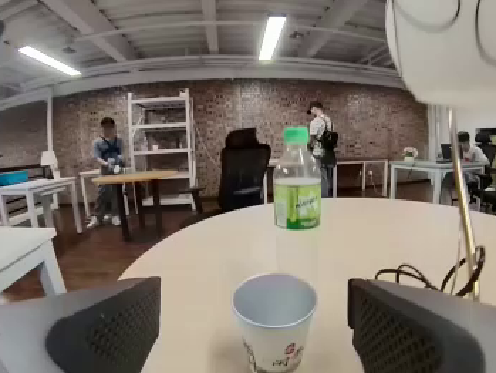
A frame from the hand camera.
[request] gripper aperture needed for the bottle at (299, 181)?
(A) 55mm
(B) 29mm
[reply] (A)
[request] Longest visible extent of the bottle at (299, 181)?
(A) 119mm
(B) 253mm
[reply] (A)
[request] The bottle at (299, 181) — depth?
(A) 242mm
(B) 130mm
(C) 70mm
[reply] (A)
